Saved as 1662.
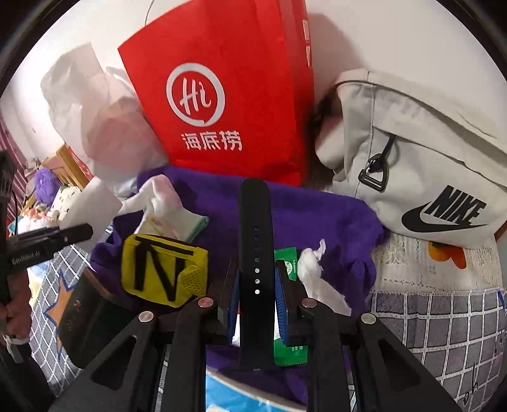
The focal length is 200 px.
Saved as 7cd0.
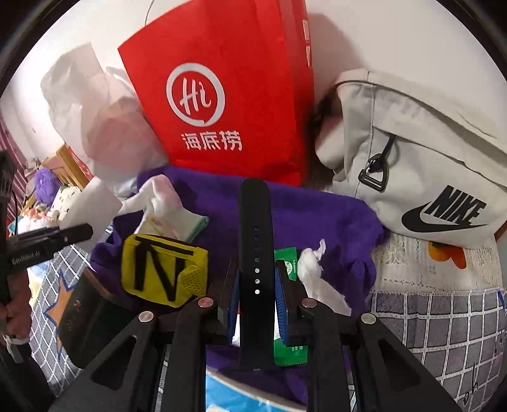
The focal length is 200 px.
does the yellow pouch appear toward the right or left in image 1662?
left

